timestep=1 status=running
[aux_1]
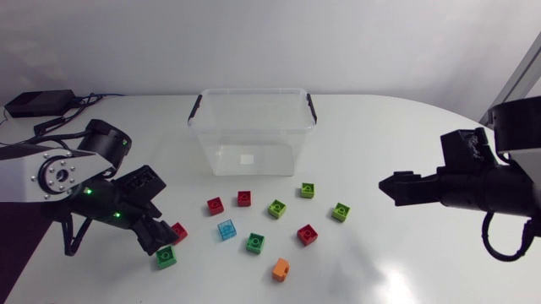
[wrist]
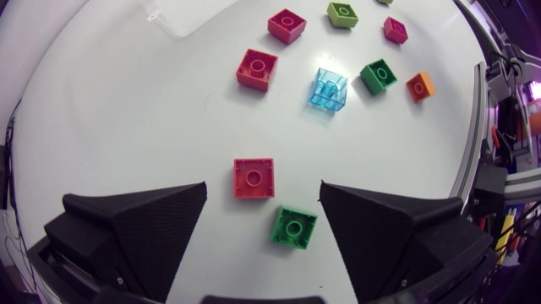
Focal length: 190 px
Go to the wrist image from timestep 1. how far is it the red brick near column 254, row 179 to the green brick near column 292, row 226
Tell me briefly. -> Somewhere around 5.2 centimetres.
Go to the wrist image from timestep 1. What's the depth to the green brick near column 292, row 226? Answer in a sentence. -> The camera is 14.6 centimetres from the green brick near column 292, row 226.
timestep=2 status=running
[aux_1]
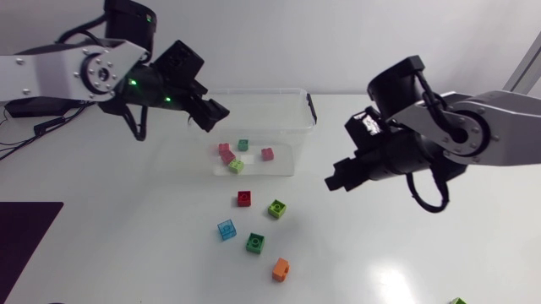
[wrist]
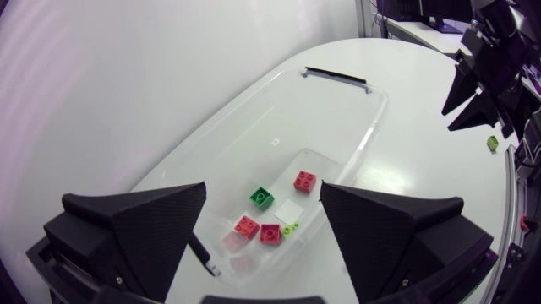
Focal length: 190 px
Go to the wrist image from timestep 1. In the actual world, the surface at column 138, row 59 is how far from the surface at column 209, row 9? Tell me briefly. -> Looks like 11.7 centimetres.
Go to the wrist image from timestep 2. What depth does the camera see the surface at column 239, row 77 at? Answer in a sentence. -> It's about 65.2 centimetres away.
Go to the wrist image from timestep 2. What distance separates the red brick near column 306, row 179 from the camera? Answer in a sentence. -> It's about 33.4 centimetres away.
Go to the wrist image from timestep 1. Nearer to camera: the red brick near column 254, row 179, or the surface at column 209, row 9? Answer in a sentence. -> I'd say the red brick near column 254, row 179.
